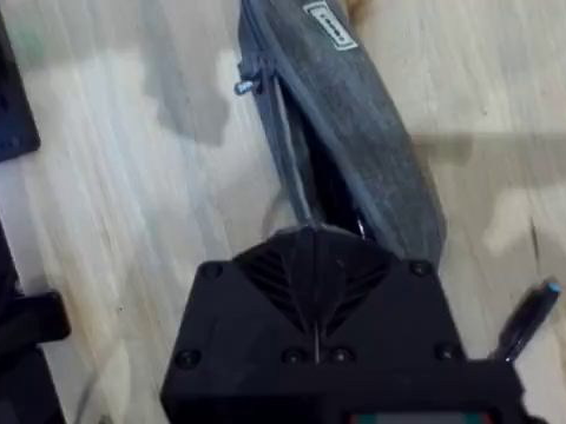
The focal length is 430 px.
<question>Work out whether point 364,158 or point 434,98 is the more distant one.
A: point 434,98
B: point 364,158</question>
<answer>A</answer>
<question>Range to point 561,30?
A: 0.27 m
B: 0.15 m</question>
<answer>A</answer>
<question>For this image, determine the depth of point 530,320.
A: 0.47 m
B: 0.29 m
C: 0.18 m</question>
<answer>B</answer>
